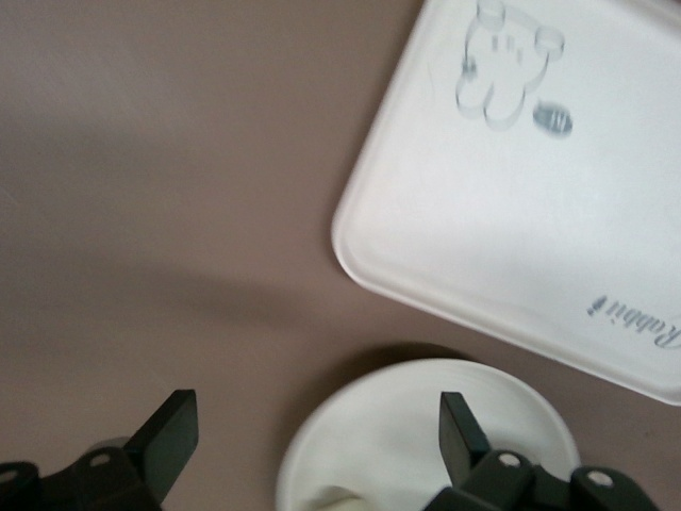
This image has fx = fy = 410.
* **plate (x, y):** (427, 427)
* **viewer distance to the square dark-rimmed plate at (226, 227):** Not in this picture
* **tray in view:** YES
* **the point at (411, 302)/the point at (490, 484) closer to camera:** The point at (490, 484)
